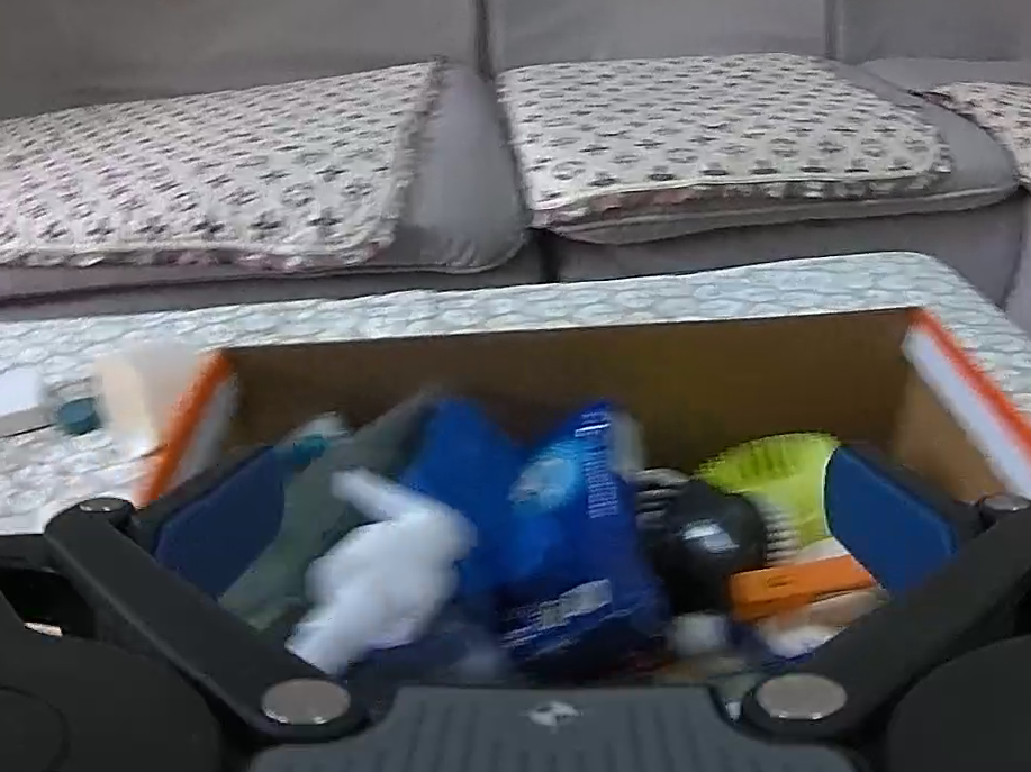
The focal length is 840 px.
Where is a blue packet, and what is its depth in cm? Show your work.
Location: (579, 591)
Edge pixels: (504, 555), (636, 533)
Apparent span = sqrt((636 - 504)^2 + (555 - 533)^2) = 134 px
Physical span ≈ 4.0 cm
Distance from the camera = focal length * physical span / apparent span = 840 * 4.0 / 134 = 25.1 cm
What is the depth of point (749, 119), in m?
1.124
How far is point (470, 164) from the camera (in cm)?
102.0
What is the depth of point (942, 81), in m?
1.378
